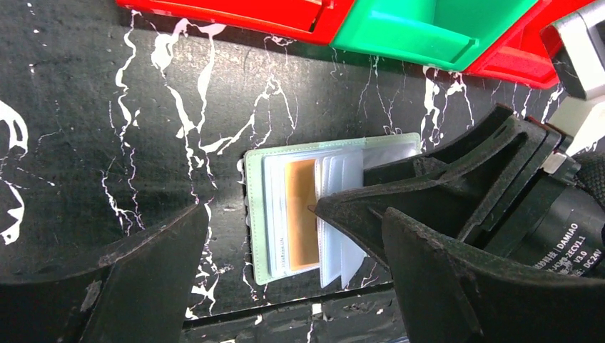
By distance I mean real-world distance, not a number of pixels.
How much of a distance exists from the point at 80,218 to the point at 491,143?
0.227 meters

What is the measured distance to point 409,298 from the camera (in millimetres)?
112

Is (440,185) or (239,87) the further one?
(239,87)

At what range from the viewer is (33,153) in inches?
6.63

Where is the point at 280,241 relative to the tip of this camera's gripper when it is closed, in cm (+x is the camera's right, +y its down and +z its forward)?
(-1.0, 3.4, 8.9)

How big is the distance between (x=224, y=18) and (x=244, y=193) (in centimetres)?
11.3

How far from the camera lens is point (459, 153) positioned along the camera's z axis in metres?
0.205

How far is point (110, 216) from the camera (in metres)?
0.190

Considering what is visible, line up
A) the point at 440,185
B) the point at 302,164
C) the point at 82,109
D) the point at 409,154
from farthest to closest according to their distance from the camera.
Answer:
1. the point at 409,154
2. the point at 302,164
3. the point at 82,109
4. the point at 440,185

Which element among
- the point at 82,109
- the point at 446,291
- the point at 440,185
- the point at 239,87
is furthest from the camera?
the point at 239,87

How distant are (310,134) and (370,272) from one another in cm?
14.5

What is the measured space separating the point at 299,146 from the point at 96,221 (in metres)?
0.140

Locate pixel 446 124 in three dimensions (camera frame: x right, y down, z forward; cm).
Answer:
(14.1, -4.7, 29.0)

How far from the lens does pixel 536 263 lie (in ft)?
0.501

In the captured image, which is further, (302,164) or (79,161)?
(302,164)

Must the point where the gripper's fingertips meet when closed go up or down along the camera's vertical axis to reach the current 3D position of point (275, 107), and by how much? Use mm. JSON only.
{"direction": "up", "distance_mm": 65}

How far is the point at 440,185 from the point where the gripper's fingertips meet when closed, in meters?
0.075

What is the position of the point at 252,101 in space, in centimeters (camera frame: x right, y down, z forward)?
(-3.1, -5.0, 21.2)

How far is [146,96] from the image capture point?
7.30 inches

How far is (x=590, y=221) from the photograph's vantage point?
14.5 centimetres

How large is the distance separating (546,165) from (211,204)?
0.189 m

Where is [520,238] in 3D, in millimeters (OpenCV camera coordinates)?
(107, 30, 145)

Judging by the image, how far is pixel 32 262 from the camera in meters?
0.178

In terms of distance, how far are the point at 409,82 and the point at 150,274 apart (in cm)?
24.6

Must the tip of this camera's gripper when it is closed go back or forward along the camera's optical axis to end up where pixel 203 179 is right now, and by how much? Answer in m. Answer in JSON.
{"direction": "forward", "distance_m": 0.060}

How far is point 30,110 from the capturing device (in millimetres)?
164

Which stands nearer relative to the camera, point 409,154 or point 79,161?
point 79,161
